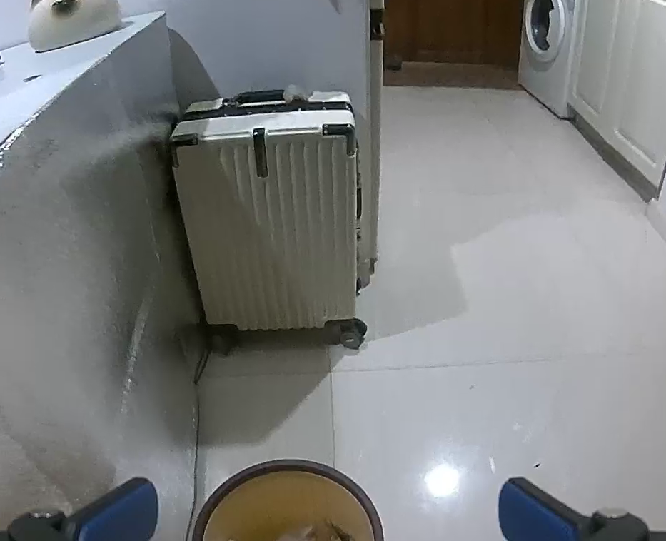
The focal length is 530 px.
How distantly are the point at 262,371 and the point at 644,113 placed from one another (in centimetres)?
162.7

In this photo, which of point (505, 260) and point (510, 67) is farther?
point (510, 67)

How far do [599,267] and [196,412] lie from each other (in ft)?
3.937

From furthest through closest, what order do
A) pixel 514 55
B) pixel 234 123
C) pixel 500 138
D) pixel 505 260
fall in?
1. pixel 514 55
2. pixel 500 138
3. pixel 505 260
4. pixel 234 123

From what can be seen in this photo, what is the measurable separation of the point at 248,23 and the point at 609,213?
1378mm

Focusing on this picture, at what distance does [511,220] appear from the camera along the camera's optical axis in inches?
65.09

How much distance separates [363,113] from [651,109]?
3.973 feet

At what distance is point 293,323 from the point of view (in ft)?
3.866

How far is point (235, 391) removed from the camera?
1.123m

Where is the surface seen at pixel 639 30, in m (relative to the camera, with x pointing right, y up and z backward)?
(1.116, 0.939, -1.590)

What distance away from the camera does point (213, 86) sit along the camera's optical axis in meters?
1.067

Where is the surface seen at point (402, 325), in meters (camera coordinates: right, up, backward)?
(0.169, -0.131, -1.275)

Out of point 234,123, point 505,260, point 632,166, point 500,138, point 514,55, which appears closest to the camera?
point 234,123

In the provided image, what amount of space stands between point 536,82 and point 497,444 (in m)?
2.250

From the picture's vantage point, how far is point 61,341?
1.648 feet

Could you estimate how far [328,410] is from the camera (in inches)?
42.32

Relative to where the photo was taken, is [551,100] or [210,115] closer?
[210,115]

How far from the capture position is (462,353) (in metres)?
1.196

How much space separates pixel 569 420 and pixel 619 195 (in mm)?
1156

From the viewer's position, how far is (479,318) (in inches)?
50.78

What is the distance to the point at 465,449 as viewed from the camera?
98.6 cm

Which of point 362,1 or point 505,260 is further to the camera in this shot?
point 505,260

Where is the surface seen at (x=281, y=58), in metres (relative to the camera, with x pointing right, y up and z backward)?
(-0.104, 0.444, -1.039)
